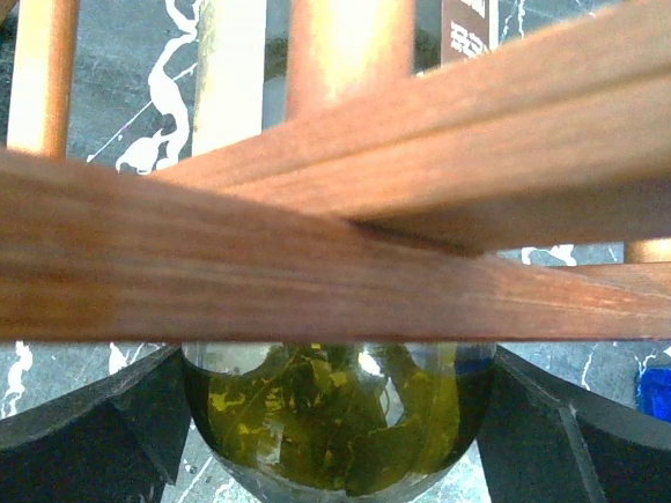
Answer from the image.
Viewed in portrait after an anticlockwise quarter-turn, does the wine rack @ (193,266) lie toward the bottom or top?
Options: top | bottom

bottom

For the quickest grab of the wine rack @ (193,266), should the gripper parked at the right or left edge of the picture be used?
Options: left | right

left

